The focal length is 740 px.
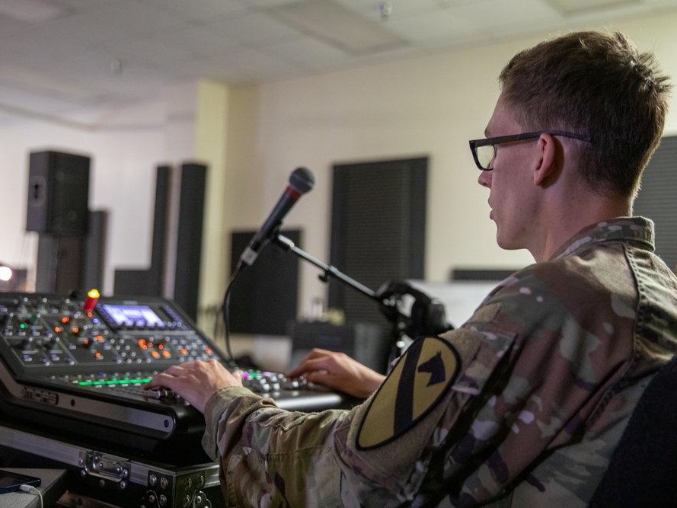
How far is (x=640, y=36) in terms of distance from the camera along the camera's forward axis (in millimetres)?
4899

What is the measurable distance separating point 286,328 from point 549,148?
5606 millimetres

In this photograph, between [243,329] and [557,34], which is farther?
[243,329]

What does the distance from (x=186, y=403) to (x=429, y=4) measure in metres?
4.27

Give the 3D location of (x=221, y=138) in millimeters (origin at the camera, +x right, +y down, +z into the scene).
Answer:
(-1122, -1115, 7084)

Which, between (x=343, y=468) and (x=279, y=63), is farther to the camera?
(x=279, y=63)

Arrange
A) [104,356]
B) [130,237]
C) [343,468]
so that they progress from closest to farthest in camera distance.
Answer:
1. [343,468]
2. [104,356]
3. [130,237]

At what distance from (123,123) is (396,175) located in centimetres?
348

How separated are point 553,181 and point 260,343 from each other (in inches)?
230

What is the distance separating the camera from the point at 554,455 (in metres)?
0.86

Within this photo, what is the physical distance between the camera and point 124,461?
42.2 inches

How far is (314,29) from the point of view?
5.43 meters

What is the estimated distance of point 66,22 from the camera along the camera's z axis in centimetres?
550

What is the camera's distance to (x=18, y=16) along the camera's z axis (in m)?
5.41

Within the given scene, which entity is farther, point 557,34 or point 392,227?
point 392,227

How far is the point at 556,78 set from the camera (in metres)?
1.01

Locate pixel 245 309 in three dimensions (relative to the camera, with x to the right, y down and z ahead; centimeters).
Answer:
(-86, 51, 680)

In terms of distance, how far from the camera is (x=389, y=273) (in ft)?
19.3

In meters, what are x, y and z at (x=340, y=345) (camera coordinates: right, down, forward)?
(0.01, 0.65, 5.20)

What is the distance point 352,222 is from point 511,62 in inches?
200

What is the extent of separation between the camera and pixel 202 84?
6877mm

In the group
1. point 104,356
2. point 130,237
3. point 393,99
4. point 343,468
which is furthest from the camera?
point 130,237

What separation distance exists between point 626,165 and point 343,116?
17.8ft
